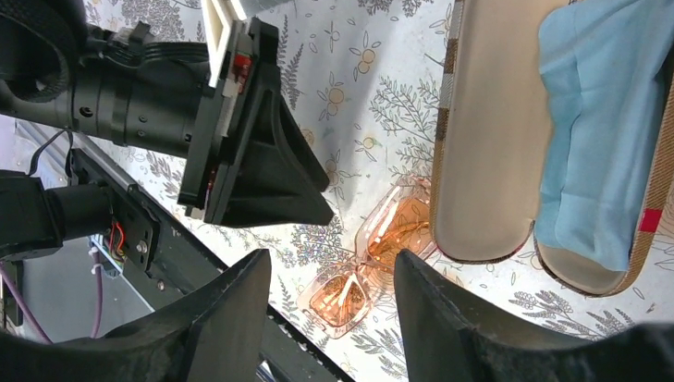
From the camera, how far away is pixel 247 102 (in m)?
0.198

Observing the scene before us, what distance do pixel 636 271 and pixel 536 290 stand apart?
0.073 m

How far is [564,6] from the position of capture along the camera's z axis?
8.18 inches

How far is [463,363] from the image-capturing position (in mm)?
67

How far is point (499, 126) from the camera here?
234 millimetres

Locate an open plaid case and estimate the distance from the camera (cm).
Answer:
(492, 162), 23.4 cm

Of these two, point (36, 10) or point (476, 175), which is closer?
point (36, 10)

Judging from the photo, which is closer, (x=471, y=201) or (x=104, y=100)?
(x=104, y=100)

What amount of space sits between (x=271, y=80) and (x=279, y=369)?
0.932 ft

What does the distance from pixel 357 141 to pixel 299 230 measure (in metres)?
0.093

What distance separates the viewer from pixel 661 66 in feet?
0.510

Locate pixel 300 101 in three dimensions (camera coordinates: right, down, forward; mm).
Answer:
(-29, -70, 313)

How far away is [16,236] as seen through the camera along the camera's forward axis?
37.9 centimetres

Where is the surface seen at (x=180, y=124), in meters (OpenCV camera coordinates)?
(-0.081, -0.034, 0.207)

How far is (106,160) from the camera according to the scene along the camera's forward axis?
0.494m

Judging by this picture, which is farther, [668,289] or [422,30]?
[422,30]

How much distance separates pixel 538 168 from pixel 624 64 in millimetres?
64

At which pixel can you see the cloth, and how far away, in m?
(612, 98), 0.189 m

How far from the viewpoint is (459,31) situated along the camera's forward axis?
19.4cm
